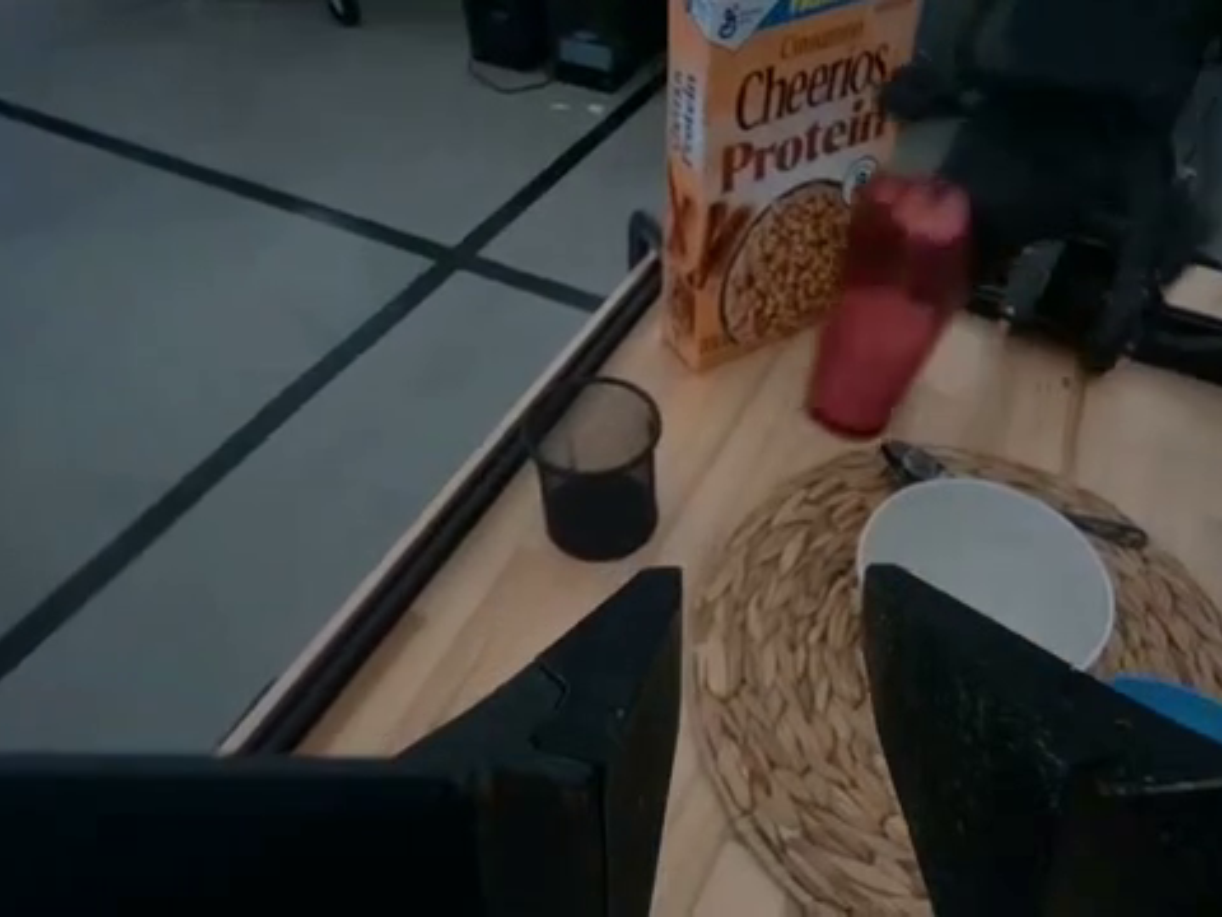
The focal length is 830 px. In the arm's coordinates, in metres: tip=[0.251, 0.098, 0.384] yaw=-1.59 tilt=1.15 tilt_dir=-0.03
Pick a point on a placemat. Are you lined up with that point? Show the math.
Placemat: at (777, 673)
Where the gripper would land if it went straight down: below the picture
Gap right in the picture ≈ 0.042 m
Gap up in the picture ≈ 0.218 m
Picture right, in the arm's axes = (cos(yaw), sin(yaw)) = (cos(-1.59), sin(-1.59)) = (-0.019, -1.000)
Picture up, in the arm's axes = (-sin(yaw), cos(yaw)) = (1.000, -0.019)
Move = gap right × picture right + gap up × picture up = 0.042 × (-0.019, -1.000) + 0.218 × (1.000, -0.019) = (0.217, -0.046) m
Goal = tip + move = (0.251, 0.098) + (0.217, -0.046) = (0.468, 0.052) m
Length of the move = √(0.217² + (-0.046)²) = 0.222 m
Lined up (within 0.02 m)? 0.222 ≥ 0.02, so no
